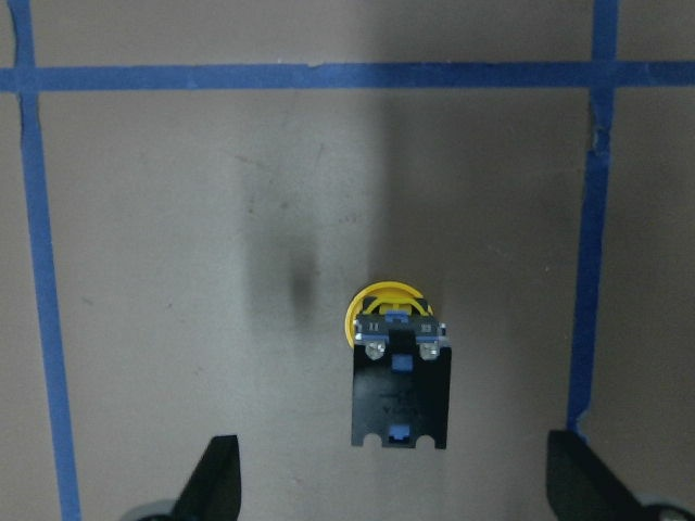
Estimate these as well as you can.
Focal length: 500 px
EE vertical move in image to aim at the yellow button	Up.
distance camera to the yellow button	15.1 centimeters.
